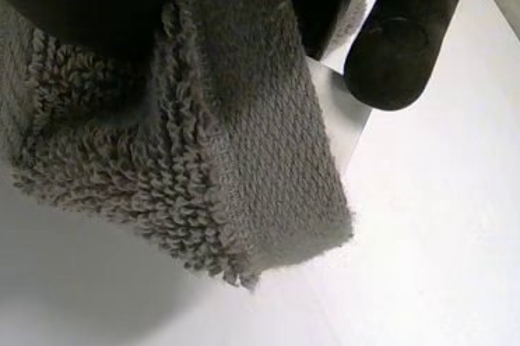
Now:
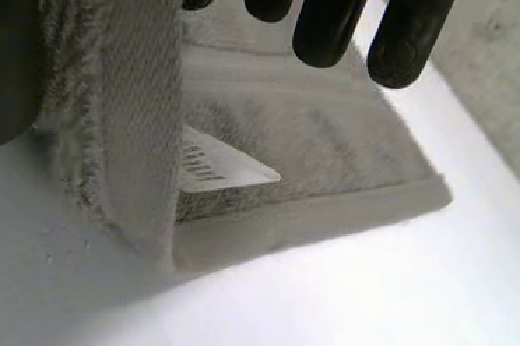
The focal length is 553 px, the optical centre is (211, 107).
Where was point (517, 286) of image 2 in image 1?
out of view
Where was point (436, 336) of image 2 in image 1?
[461, 221]
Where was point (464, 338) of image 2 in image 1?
[484, 224]
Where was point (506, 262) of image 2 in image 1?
out of view
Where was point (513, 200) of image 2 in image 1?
out of view
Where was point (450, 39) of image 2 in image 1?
out of view
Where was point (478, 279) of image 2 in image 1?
[503, 181]
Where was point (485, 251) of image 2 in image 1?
[513, 158]
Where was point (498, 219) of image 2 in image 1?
out of view
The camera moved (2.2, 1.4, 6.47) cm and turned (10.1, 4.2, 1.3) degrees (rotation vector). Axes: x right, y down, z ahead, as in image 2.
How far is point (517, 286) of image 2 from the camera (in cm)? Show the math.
In image 1: out of view, so can't triangulate
Depth ≈ 39.1 cm
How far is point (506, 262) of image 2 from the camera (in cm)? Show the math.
In image 1: out of view, so can't triangulate
Depth ≈ 40.5 cm
